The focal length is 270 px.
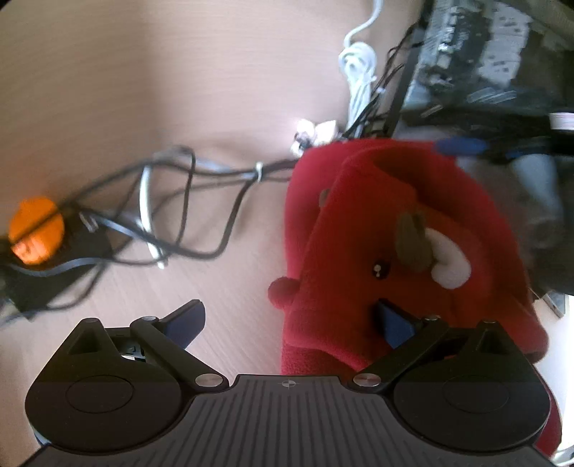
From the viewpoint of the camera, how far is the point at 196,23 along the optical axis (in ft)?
0.558

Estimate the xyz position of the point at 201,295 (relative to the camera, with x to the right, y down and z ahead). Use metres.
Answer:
(-0.069, 0.042, 0.207)

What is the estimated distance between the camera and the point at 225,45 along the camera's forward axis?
0.671 ft

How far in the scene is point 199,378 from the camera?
0.063 metres

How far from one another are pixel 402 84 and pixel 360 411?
15.64 inches

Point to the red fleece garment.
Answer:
[395,230]

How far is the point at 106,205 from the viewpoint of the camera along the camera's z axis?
0.685 feet

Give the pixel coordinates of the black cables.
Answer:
(172, 216)

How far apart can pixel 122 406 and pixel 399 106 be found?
0.416 meters

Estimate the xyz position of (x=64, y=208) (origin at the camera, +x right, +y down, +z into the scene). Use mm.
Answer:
(-184, -28, 167)

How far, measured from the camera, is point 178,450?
1.48 inches

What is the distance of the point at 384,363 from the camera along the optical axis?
0.228 ft

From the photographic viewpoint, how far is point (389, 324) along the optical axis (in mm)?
117

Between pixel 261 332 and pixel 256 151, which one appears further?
pixel 256 151

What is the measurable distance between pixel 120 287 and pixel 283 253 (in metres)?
0.151

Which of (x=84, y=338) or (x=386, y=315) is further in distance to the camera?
(x=386, y=315)

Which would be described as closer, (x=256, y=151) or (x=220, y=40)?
(x=220, y=40)

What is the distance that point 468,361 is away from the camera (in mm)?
61

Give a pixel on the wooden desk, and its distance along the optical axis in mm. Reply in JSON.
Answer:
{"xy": [179, 90], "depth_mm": 208}

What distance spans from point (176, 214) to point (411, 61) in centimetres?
35.8
